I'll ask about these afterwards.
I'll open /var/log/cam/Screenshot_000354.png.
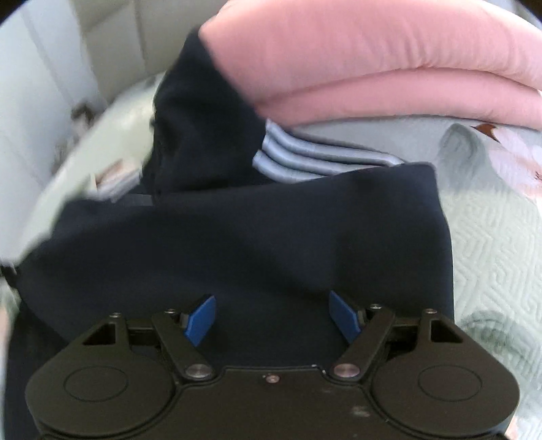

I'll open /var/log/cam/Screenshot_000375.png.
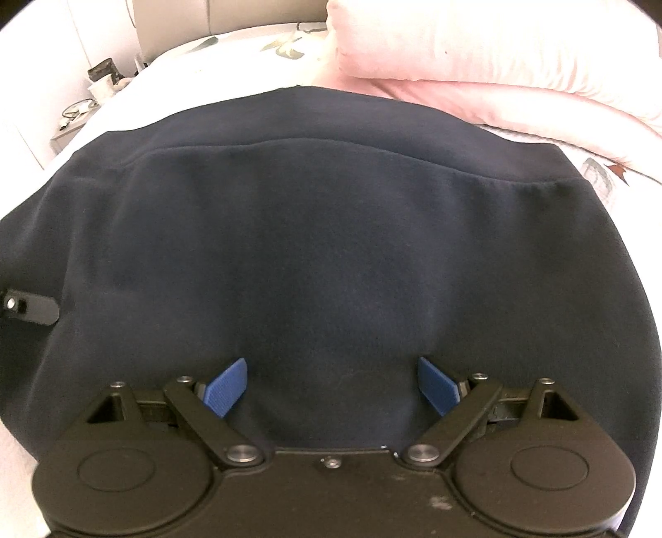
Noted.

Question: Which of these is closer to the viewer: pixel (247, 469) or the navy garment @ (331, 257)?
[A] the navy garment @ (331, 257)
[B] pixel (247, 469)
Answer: [B] pixel (247, 469)

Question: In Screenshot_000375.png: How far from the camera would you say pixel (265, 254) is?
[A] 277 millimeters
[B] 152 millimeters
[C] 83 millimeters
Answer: [B] 152 millimeters

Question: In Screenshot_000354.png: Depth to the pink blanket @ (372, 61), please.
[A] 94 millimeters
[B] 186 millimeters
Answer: [B] 186 millimeters

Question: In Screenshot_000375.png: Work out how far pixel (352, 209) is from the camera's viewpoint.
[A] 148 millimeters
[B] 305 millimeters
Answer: [A] 148 millimeters

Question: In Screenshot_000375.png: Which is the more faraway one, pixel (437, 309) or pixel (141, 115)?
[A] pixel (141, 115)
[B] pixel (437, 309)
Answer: [A] pixel (141, 115)

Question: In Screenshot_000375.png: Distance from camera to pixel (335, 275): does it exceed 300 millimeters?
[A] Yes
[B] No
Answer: [B] No

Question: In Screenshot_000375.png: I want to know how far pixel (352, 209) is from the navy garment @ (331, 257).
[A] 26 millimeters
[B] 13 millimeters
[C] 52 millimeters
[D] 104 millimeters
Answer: [A] 26 millimeters

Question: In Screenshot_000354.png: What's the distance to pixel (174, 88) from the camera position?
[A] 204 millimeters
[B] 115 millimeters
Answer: [A] 204 millimeters

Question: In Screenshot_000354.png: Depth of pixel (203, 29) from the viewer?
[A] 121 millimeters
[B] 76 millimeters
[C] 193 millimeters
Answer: [C] 193 millimeters

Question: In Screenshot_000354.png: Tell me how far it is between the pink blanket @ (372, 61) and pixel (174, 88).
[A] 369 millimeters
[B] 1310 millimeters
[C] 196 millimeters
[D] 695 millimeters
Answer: [C] 196 millimeters

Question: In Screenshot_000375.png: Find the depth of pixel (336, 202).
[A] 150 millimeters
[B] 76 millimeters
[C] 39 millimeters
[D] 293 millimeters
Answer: [A] 150 millimeters

